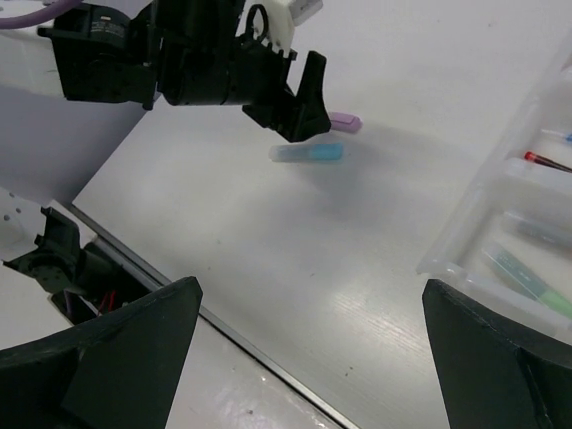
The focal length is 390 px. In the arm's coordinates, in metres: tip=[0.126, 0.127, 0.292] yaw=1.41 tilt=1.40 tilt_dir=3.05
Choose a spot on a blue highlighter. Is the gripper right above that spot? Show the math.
Blue highlighter: pixel (323, 152)
Going straight down, the gripper lands at: (432, 389)
Error right in the image ≈ -0.108 m
Error up in the image ≈ 0.320 m
Image right, in the arm's axes = (cos(yaw), sin(yaw)) = (cos(1.41), sin(1.41)) = (0.160, 0.987)
Image up, in the arm's axes = (-sin(yaw), cos(yaw)) = (-0.987, 0.160)
Move = error right * image right + error up * image up = -0.108 * (0.160, 0.987) + 0.320 * (-0.987, 0.160) = (-0.333, -0.055) m
New position = tip + move = (0.126, 0.127) + (-0.333, -0.055) = (-0.207, 0.072) m
Distance to move = sqrt((-0.333)^2 + (-0.055)^2) = 0.338 m
Lined up (within 0.02 m)? 0.338 >= 0.02, so no
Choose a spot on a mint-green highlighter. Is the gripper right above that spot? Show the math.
Mint-green highlighter: pixel (506, 265)
Going straight down, the gripper lands at: (432, 389)
Error right in the image ≈ 0.090 m
Error up in the image ≈ 0.114 m
Image right, in the arm's axes = (cos(yaw), sin(yaw)) = (cos(1.41), sin(1.41)) = (0.160, 0.987)
Image up, in the arm's axes = (-sin(yaw), cos(yaw)) = (-0.987, 0.160)
Move = error right * image right + error up * image up = 0.090 * (0.160, 0.987) + 0.114 * (-0.987, 0.160) = (-0.098, 0.107) m
New position = tip + move = (0.126, 0.127) + (-0.098, 0.107) = (0.028, 0.234) m
Distance to move = sqrt((-0.098)^2 + 0.107^2) = 0.145 m
Lined up (within 0.02 m)? 0.145 >= 0.02, so no
